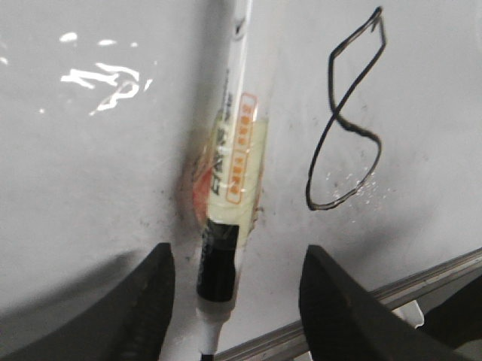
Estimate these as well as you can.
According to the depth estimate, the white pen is 11.7 cm from the camera.
